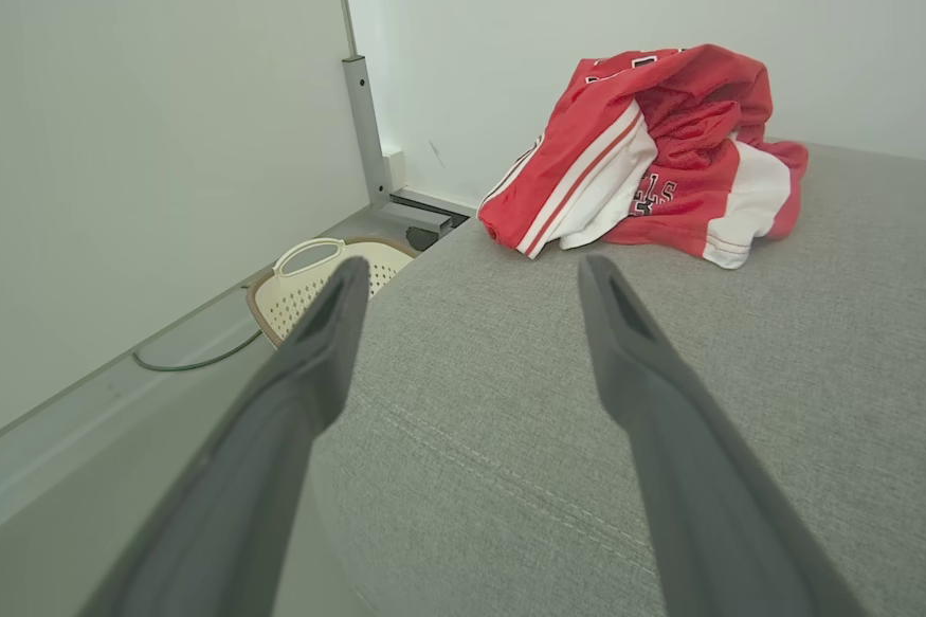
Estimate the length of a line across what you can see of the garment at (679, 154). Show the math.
Real span ≈ 22.6 cm
Edge pixels: (533, 146), (808, 162)
Span in pixels = √((808 - 533)² + (162 - 146)²) = 275 px
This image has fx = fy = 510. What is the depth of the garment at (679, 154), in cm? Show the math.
Distance = focal length · real span / span in pixels = 510 · 22.6 / 275 = 41.9 cm
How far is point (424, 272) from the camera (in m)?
0.406
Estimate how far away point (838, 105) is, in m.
0.633
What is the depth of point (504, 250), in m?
0.402
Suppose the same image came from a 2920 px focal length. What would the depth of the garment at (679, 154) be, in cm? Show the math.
Distance = focal length · real span / span in pixels = 2920 · 22.6 / 275 = 240.0 cm
